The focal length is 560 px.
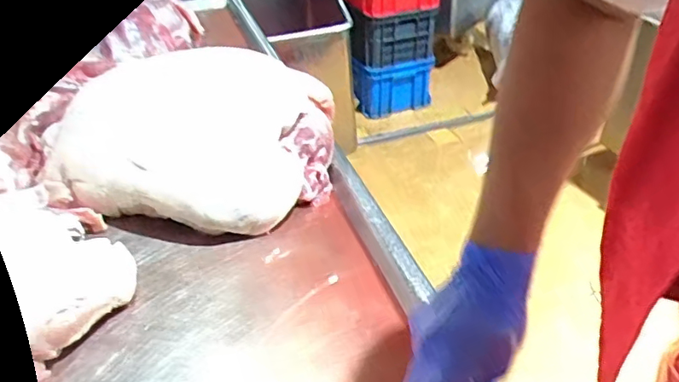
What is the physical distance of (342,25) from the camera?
1.656 m

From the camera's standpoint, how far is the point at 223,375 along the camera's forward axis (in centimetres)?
55.6

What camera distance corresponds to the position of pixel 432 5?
8.407 ft

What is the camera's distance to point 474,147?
2651 mm

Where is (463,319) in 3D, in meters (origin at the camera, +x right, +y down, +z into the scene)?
(0.091, 0.094, 0.413)

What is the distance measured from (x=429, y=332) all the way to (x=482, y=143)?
2.273 metres

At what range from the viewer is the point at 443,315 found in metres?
0.422

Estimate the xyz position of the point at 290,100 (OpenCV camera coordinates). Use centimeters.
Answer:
(-7.0, -13.1, 80.6)

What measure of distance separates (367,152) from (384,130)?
7.62 inches

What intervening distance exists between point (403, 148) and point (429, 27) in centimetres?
63.5

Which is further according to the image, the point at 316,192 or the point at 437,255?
the point at 437,255

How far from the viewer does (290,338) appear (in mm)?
588

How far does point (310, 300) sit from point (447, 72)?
93.47 inches

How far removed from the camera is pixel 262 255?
707mm

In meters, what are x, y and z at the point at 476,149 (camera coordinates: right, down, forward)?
(0.640, -0.193, 2.624)

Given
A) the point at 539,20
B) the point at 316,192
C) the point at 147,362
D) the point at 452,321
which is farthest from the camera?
the point at 316,192

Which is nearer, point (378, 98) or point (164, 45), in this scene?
point (164, 45)

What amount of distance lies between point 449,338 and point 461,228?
67.16 inches

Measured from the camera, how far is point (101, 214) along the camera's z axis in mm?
741

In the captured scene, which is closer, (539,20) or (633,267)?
(633,267)

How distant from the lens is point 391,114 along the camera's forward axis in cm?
254.3

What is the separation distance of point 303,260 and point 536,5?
1.413 ft

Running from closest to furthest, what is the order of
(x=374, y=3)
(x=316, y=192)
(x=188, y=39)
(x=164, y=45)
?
(x=316, y=192), (x=164, y=45), (x=188, y=39), (x=374, y=3)
